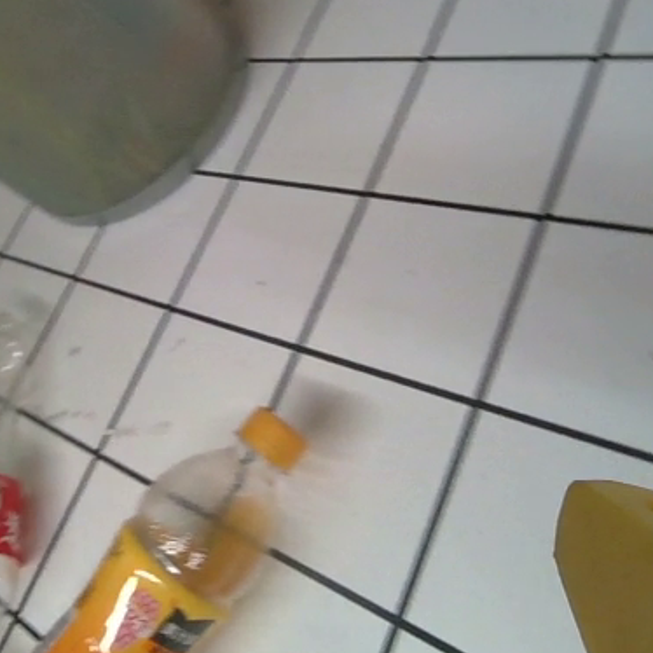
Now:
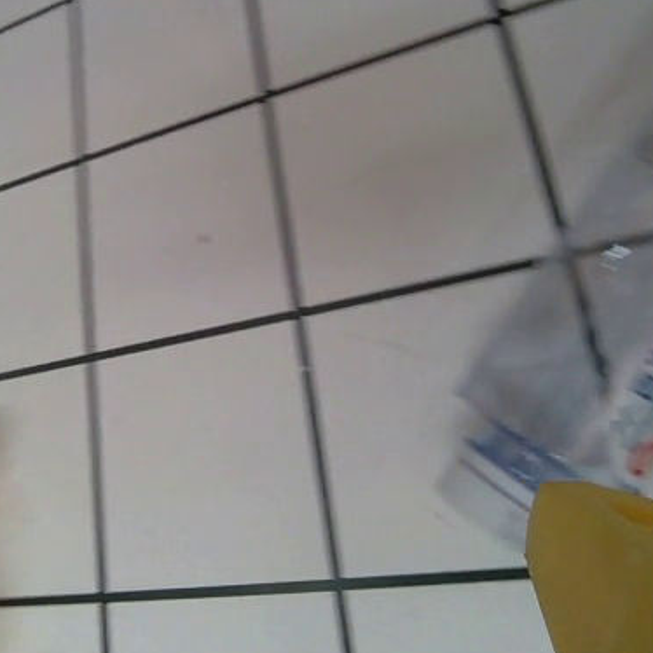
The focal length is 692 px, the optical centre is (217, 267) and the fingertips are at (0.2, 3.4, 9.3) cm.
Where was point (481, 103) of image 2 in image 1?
out of view
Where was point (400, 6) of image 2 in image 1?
out of view
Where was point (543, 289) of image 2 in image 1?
out of view
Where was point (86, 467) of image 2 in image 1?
[429, 497]
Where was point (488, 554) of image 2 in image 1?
out of view
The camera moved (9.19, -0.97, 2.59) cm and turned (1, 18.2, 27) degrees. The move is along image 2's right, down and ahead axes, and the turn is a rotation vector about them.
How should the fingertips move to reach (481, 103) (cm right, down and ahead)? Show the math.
In image 1: out of view, so can't triangulate
Depth ≈ 26.4 cm
Right of the camera = (x − centre x) × depth ÷ focal length = (481 − 217) × 26.4 ÷ 692 = 10.1 cm
Down from the camera = (y − centre y) × depth ÷ focal length = (103 − 267) × 26.4 ÷ 692 = -6.3 cm
Offset = (right, down, depth) − fingertips = (10.1, -6.3, 26.4) − (0.2, 3.4, 9.3) = (9.9, -9.7, 17.1) cm
Would closing now pinch that exact spot? no
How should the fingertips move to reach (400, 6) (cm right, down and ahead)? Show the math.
In image 1: out of view, so can't triangulate
Depth ≈ 28.9 cm
Right of the camera = (x − centre x) × depth ÷ focal length = (400 − 217) × 28.9 ÷ 692 = 7.6 cm
Down from the camera = (y − centre y) × depth ÷ focal length = (6 − 267) × 28.9 ÷ 692 = -10.9 cm
Offset = (right, down, depth) − fingertips = (7.6, -10.9, 28.9) − (0.2, 3.4, 9.3) = (7.4, -14.3, 19.6) cm
Would closing now pinch that exact spot? no
